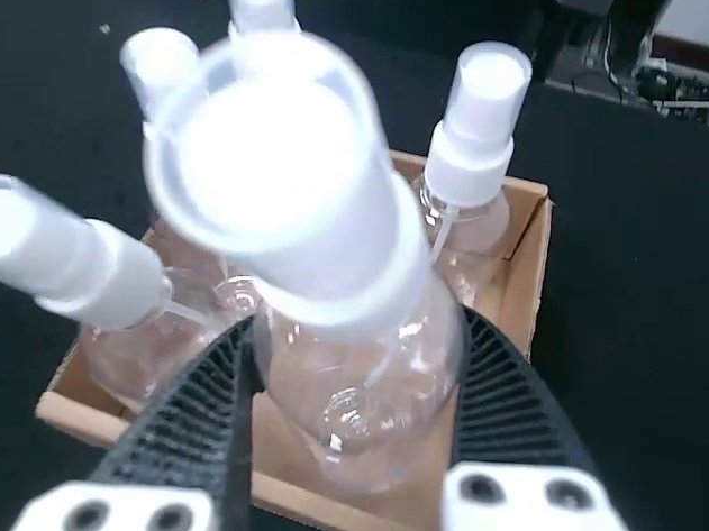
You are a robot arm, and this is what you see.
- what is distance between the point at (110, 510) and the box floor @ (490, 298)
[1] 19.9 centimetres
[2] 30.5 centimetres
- [1]
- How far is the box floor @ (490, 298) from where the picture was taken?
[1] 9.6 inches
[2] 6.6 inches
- [1]
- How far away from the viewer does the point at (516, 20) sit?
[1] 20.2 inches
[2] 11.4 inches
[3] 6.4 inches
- [1]
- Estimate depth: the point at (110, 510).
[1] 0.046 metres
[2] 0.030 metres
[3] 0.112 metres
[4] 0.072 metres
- [4]
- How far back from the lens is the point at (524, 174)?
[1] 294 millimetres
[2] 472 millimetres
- [1]
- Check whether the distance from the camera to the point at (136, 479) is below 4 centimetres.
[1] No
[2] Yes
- [1]
